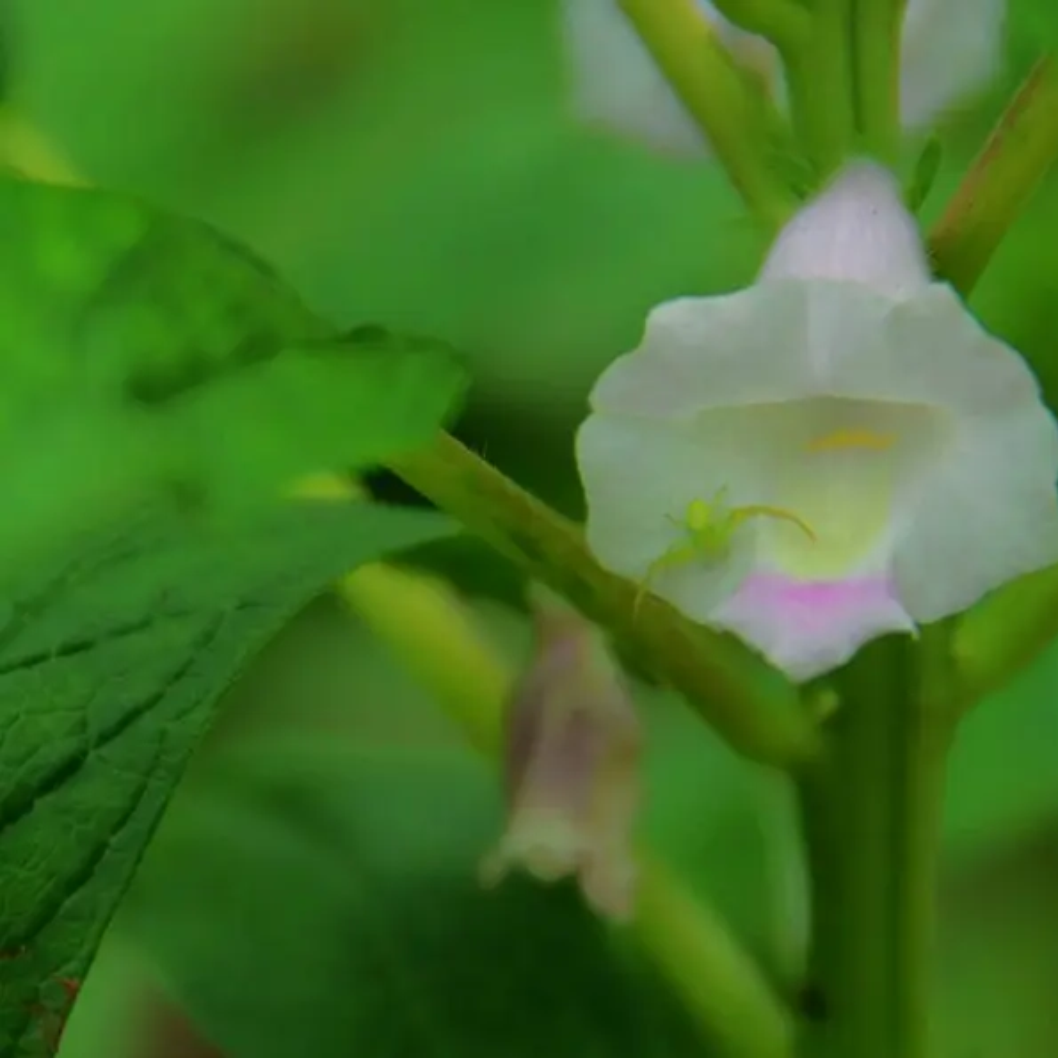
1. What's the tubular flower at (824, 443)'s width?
Approx. 24 mm
